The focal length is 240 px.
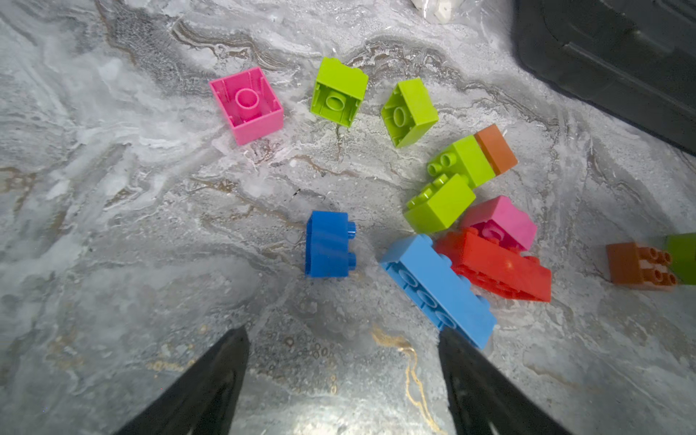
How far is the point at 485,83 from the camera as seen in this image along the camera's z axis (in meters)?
0.233

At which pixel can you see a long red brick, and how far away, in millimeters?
[497,265], 148 millimeters

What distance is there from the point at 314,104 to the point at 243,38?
72 mm

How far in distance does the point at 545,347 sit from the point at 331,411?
6.30 inches

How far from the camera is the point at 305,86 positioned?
0.600 ft

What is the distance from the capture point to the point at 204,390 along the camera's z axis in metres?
0.067

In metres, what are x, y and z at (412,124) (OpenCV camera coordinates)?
(0.050, -0.054, 0.173)

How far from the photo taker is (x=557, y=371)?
0.174m

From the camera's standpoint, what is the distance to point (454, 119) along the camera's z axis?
0.212 meters

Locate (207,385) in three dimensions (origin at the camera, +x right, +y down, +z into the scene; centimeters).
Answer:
(-3.8, 4.8, 6.9)

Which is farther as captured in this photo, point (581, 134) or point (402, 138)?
point (581, 134)

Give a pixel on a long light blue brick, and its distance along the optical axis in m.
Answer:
[439, 290], 0.134 m

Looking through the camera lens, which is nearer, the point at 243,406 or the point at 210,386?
the point at 210,386

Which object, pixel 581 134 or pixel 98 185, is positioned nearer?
pixel 98 185

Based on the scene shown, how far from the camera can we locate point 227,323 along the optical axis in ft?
0.439

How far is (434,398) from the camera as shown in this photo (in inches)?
5.89

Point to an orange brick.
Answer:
(636, 263)

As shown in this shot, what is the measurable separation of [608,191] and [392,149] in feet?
0.745

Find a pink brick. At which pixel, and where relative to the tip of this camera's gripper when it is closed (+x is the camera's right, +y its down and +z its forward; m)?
(246, 106), offset (-0.061, -0.109, 0.058)

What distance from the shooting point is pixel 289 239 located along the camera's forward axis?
15.3 cm

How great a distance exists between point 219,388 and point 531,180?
0.260 meters
